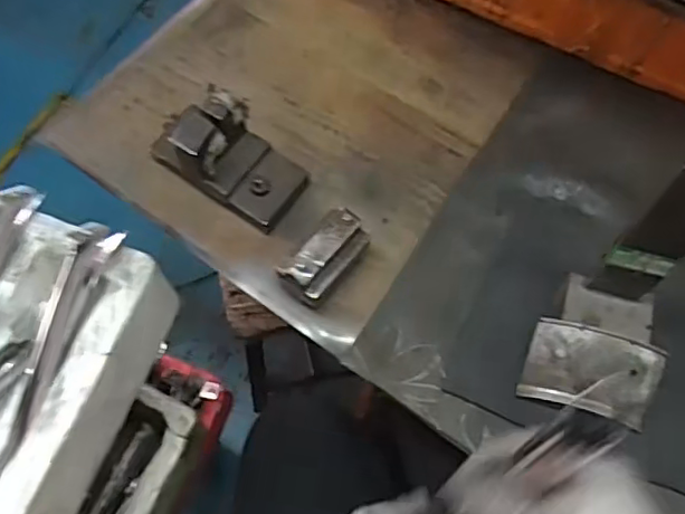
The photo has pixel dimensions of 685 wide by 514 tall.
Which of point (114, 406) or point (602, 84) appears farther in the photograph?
point (602, 84)

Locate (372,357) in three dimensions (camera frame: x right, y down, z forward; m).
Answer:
(0.023, 0.078, 0.520)

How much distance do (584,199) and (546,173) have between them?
0.039 m

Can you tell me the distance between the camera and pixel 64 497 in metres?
0.423

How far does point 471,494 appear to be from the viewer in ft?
1.243

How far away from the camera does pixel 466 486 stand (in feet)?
1.258

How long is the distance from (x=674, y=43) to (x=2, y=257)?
555 mm

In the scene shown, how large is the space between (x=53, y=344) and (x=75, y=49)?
143.1 cm

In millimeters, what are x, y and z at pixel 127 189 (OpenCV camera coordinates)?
(-188, -59, 580)

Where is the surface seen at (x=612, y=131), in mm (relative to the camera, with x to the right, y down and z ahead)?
(240, -112, 597)

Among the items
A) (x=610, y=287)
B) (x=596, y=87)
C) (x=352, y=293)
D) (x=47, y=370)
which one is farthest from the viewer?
(x=596, y=87)

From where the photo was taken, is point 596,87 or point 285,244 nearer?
point 285,244

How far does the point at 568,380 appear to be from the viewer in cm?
47.4

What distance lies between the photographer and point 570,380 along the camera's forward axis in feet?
1.552

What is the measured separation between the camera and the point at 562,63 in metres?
0.637

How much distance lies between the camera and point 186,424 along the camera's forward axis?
62.0 cm

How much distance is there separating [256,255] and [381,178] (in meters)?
0.131

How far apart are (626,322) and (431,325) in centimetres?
14.1

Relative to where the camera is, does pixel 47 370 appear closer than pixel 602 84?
Yes

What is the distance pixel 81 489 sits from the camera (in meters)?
0.441

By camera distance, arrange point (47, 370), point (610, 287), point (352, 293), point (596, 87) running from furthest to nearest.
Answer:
1. point (596, 87)
2. point (352, 293)
3. point (610, 287)
4. point (47, 370)

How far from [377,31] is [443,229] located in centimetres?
22.6

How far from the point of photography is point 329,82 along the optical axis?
2.101 ft
